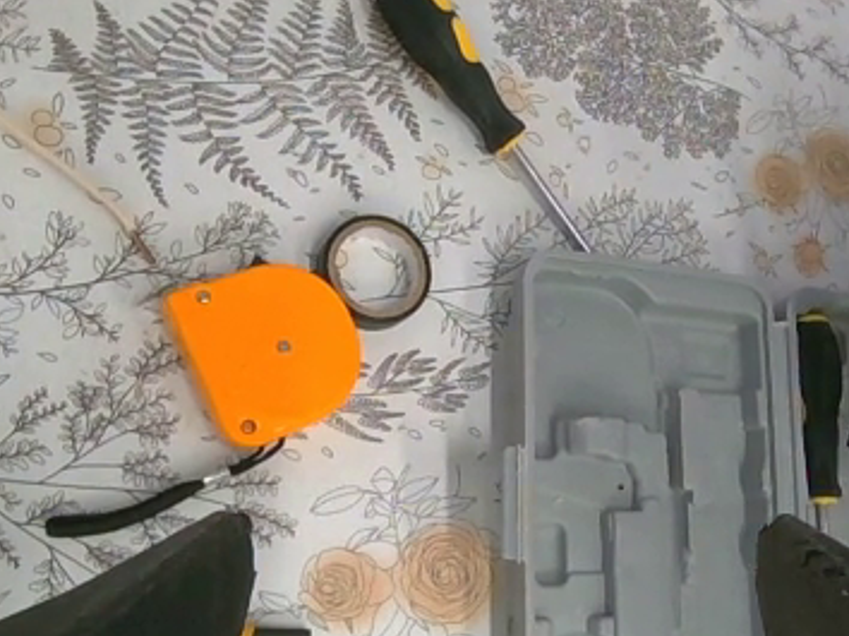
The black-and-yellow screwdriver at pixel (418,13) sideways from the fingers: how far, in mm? 36 millimeters left
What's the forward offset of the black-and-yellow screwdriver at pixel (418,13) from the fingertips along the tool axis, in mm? 269 millimeters
